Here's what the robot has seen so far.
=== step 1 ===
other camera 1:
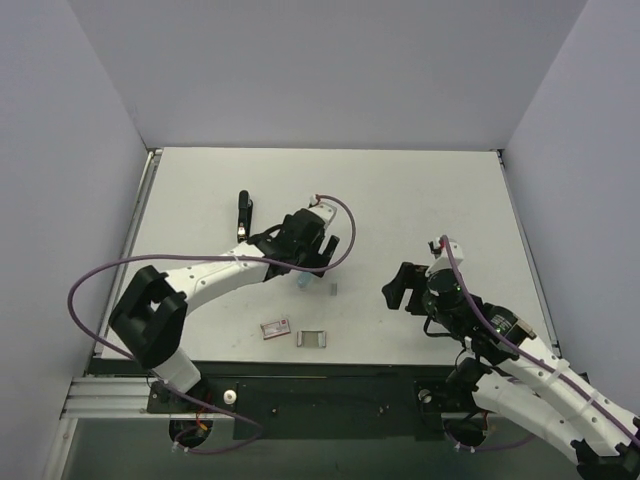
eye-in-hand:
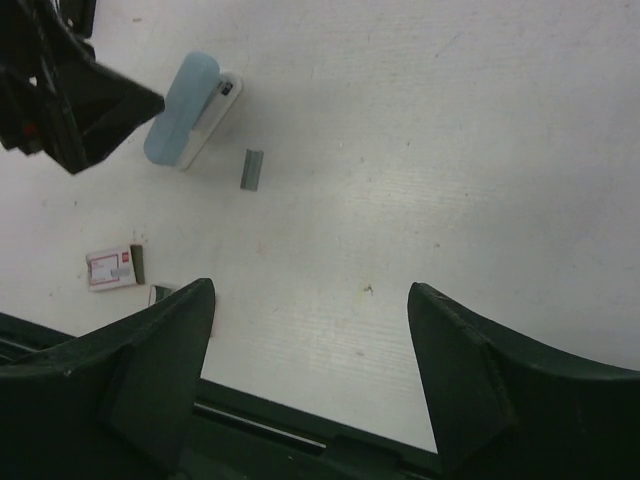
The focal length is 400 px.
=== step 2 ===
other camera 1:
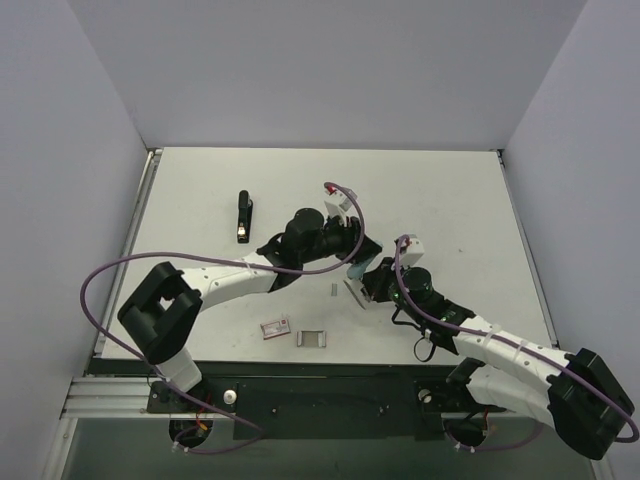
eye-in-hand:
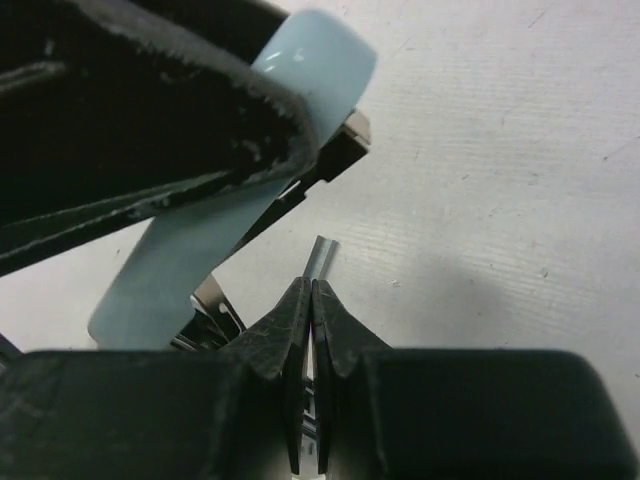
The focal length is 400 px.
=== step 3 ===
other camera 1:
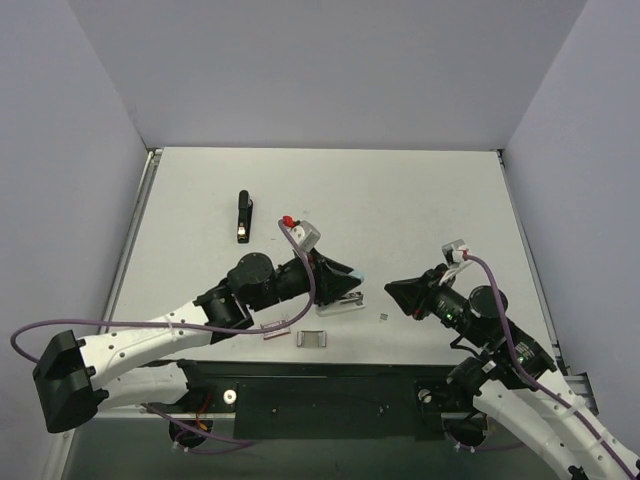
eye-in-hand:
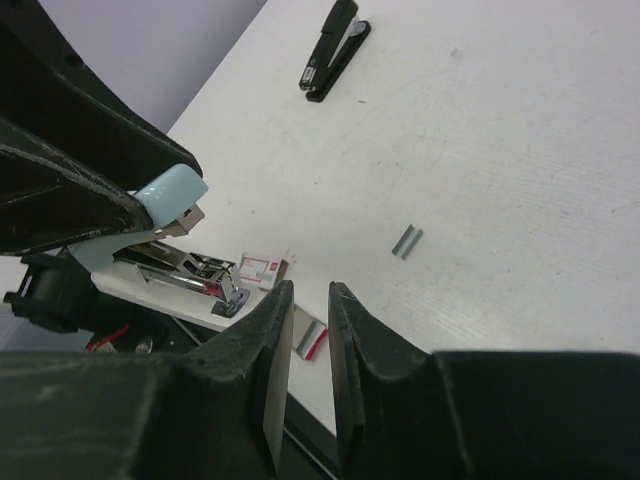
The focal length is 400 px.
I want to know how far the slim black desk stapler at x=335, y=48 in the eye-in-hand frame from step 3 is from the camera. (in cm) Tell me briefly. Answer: Around 55.6 cm.
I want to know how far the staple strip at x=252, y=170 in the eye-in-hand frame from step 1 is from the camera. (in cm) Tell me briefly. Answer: Looks like 34.6 cm.
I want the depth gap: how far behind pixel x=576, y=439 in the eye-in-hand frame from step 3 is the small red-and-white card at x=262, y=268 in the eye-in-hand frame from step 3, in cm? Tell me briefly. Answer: About 43.6 cm.
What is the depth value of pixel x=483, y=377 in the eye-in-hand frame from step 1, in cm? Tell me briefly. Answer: Roughly 8.2 cm from the viewpoint.
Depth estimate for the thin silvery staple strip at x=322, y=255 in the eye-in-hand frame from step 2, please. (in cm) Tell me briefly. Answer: Somewhere near 27.2 cm.
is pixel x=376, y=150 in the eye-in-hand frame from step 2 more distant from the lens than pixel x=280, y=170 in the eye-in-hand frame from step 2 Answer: yes
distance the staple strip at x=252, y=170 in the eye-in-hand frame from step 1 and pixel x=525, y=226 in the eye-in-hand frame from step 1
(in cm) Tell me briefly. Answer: roughly 22.0 cm
